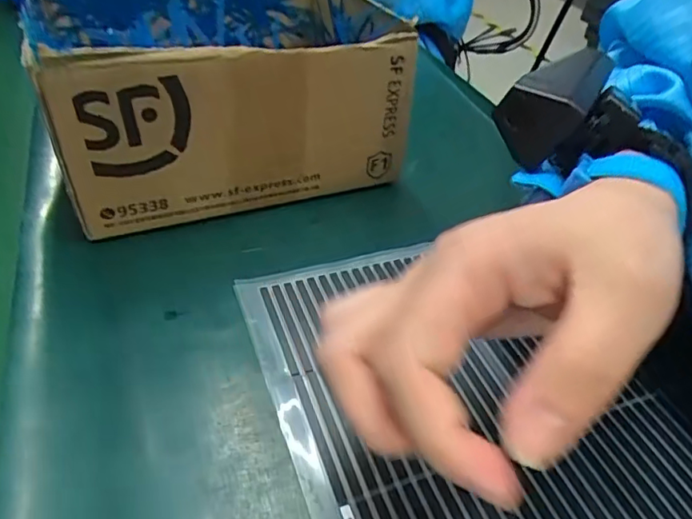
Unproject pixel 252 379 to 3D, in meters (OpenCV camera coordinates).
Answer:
(-0.042, 0.054, 0.250)

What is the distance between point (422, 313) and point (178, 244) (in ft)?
0.675

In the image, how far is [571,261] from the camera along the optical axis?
153 millimetres

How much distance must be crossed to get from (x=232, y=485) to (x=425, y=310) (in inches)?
4.52

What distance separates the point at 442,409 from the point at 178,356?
15.5 centimetres

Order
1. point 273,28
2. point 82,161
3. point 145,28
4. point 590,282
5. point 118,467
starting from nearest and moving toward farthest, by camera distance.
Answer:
point 590,282
point 118,467
point 82,161
point 145,28
point 273,28

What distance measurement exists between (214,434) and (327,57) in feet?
0.636

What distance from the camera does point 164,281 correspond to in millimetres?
293

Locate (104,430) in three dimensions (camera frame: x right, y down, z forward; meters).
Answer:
(-0.096, 0.068, 0.224)

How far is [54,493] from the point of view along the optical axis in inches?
8.02

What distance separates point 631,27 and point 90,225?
0.308 m

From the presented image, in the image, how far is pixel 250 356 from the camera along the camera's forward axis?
0.259 metres

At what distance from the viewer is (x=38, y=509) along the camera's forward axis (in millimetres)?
199

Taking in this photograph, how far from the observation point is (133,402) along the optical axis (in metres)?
0.236

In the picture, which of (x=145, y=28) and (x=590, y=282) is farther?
(x=145, y=28)

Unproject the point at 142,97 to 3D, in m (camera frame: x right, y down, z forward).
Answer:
(-0.098, -0.078, 0.271)

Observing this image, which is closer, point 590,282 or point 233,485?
point 590,282

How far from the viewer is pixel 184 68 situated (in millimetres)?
271

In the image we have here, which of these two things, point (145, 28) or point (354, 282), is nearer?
point (354, 282)

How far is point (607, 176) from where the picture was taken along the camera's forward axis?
0.649 feet

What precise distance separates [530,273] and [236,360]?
152 millimetres

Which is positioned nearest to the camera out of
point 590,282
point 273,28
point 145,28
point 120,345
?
point 590,282

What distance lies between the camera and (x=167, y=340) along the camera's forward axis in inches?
10.50
